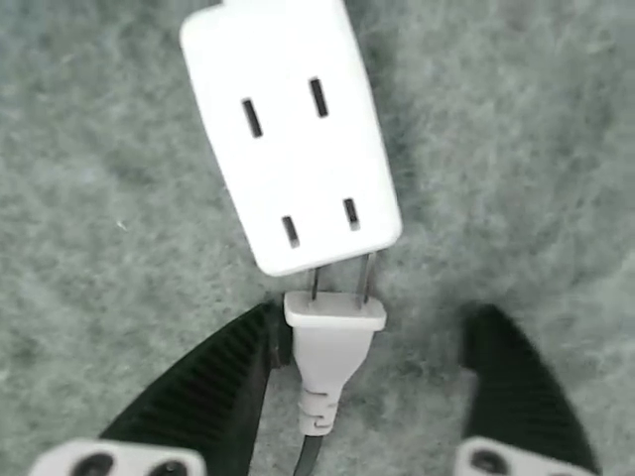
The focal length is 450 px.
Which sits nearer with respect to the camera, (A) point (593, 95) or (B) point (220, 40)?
(B) point (220, 40)

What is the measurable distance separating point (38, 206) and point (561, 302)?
5.36 inches

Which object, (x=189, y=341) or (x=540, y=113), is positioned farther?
(x=189, y=341)

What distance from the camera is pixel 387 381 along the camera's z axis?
13.3cm

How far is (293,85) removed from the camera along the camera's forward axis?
79 millimetres

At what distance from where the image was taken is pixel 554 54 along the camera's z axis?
9.8 cm

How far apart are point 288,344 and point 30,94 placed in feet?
0.275

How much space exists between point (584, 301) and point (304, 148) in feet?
0.305

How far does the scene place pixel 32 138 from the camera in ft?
0.330

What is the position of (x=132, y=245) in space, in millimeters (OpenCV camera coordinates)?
(-45, 3, 112)

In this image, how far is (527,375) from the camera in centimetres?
9.2

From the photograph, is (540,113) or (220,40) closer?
(220,40)

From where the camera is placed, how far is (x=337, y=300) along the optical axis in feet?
0.384

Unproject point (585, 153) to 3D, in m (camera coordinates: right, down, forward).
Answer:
(0.065, -0.019, 0.107)

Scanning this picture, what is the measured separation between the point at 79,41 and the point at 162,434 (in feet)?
0.260

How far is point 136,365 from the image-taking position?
12.7 cm

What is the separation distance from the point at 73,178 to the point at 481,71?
9.5cm

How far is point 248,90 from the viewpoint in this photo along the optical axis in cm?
8.0

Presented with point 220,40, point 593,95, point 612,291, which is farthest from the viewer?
point 612,291

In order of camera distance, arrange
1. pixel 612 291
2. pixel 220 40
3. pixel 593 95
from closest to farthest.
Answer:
pixel 220 40 → pixel 593 95 → pixel 612 291

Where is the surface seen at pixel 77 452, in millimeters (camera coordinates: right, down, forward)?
(-37, 35, 71)

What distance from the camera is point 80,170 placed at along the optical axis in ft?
0.341

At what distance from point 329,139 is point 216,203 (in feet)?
0.128
